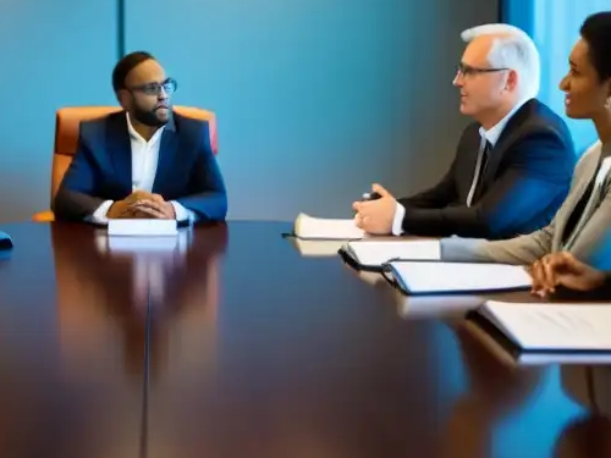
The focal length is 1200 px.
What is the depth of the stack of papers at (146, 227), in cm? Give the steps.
Edge pixels: (107, 227), (177, 227)
Actual size ~ 21.8 cm
Apparent size = 177 - 107 = 70 px
Depth = focal length * actual size / apparent size = 1200 * 21.8 / 70 = 373.7 cm
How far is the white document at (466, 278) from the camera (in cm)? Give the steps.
Edge pixels: (386, 278), (531, 278)
Actual size ~ 31.0 cm
Apparent size = 531 - 386 = 145 px
Depth = focal length * actual size / apparent size = 1200 * 31.0 / 145 = 256.6 cm
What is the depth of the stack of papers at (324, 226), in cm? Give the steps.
Edge pixels: (293, 226), (364, 234)
Actual size ~ 21.3 cm
Apparent size = sqrt((364 - 293)**2 + (234 - 226)**2) = 71 px
Depth = focal length * actual size / apparent size = 1200 * 21.3 / 71 = 360.0 cm
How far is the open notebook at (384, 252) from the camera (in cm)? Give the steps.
Edge pixels: (341, 255), (441, 252)
Actual size ~ 25.2 cm
Apparent size = sqrt((441 - 341)**2 + (255 - 252)**2) = 100 px
Depth = focal length * actual size / apparent size = 1200 * 25.2 / 100 = 302.4 cm
